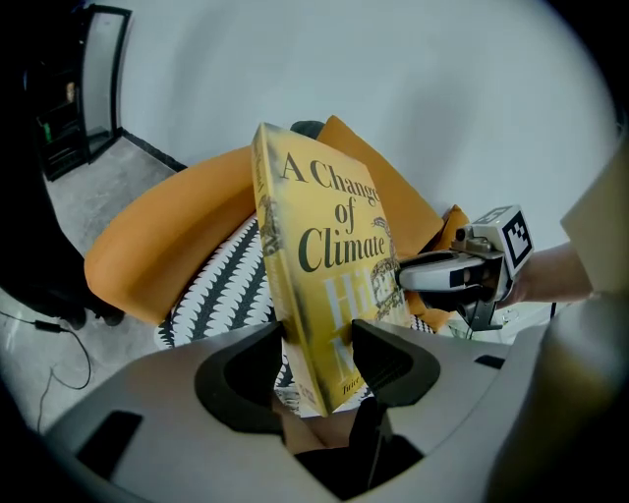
| 3D distance between the surface at (x=323, y=245) and the book at (x=324, y=265) | 1.5 cm. |
| 3D distance between the surface at (x=409, y=282) and the surface at (x=338, y=359) | 11.9 cm. |
| 3D distance between the surface at (x=314, y=192) and the surface at (x=288, y=334) | 10.6 cm. |
| 3D distance between the surface at (x=291, y=279) and the surface at (x=290, y=172) | 7.6 cm. |
| range to the surface at (x=338, y=359) | 9.7 cm. |
| the book at (x=324, y=265) camera depth | 10.3 cm. |
| the surface at (x=323, y=245) depth estimate | 10.5 cm. |
| far object the surface at (x=288, y=334) vs the surface at (x=409, y=282) | The surface at (x=409, y=282). |
